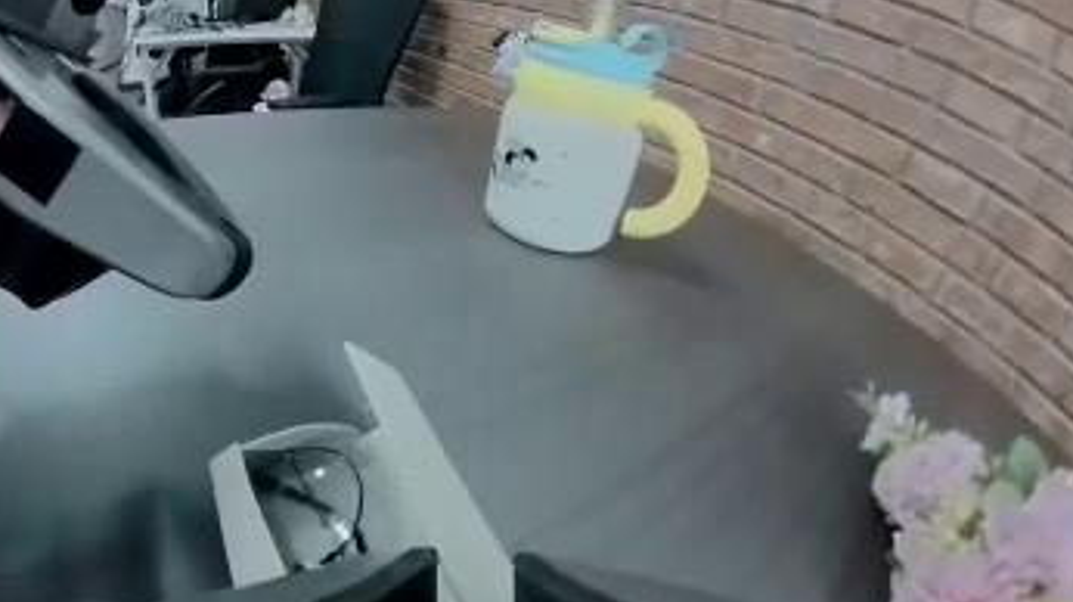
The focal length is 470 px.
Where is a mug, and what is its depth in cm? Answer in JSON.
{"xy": [569, 141], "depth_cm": 32.3}
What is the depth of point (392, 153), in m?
0.511
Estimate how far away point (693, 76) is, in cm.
70.4
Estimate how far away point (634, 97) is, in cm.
31.1
